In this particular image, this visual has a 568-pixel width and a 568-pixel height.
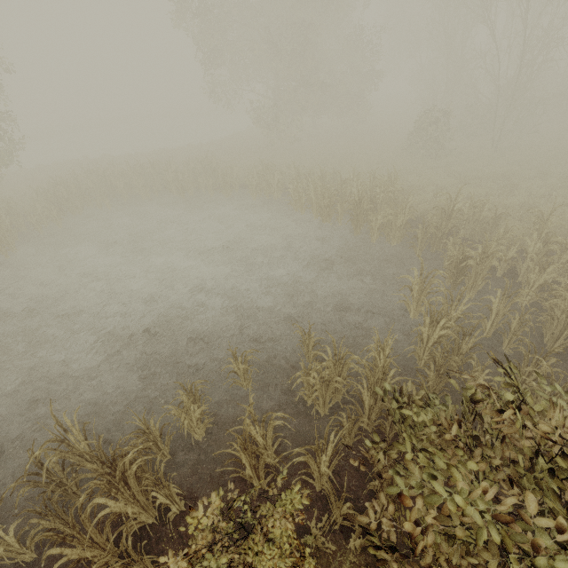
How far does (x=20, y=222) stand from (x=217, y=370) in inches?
622

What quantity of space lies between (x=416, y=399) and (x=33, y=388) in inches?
350

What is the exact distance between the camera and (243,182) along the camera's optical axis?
19078mm

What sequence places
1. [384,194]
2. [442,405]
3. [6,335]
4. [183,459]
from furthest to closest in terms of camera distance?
[384,194]
[6,335]
[183,459]
[442,405]

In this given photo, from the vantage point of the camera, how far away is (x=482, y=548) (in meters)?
2.20

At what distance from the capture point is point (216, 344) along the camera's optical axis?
7875 millimetres

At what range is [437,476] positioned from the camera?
7.54 ft

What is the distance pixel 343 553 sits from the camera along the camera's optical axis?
14.0ft

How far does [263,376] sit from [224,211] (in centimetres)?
1102

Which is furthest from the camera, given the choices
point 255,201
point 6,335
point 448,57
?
point 448,57

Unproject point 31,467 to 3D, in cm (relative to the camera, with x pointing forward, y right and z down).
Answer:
(566, -503, 365)

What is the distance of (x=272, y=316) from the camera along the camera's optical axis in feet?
28.3

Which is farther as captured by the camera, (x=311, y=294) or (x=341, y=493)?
(x=311, y=294)

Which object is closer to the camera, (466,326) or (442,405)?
(442,405)

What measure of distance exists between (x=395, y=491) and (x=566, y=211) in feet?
46.8

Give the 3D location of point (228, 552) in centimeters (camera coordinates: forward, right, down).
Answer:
(207, -40, 196)

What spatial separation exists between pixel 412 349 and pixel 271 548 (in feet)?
19.4

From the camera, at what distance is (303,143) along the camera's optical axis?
25500 millimetres

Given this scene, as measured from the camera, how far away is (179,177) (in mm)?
17078

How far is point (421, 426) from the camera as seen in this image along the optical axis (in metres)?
3.48

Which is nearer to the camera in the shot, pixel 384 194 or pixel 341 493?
pixel 341 493

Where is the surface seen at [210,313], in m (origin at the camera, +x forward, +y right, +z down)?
(8.96, -2.31, 0.94)

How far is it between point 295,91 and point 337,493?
77.9ft
